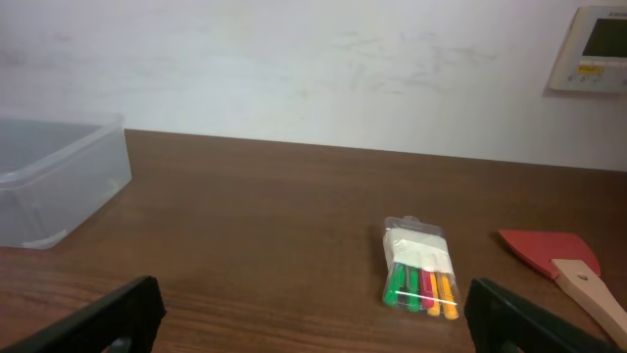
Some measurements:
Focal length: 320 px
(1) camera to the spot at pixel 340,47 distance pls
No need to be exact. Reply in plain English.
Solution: Measured from the camera, the spot at pixel 340,47 is 22 in away.
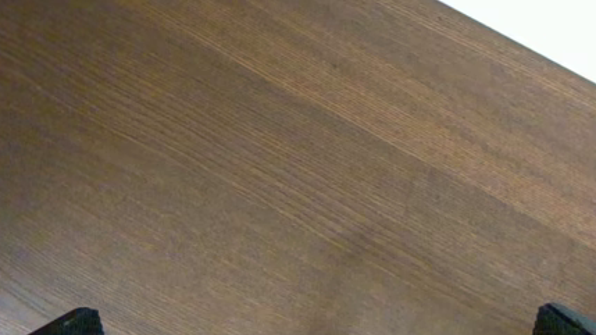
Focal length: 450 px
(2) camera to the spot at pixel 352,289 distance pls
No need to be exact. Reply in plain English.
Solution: Measured from the camera, the spot at pixel 352,289 is 15 in away.
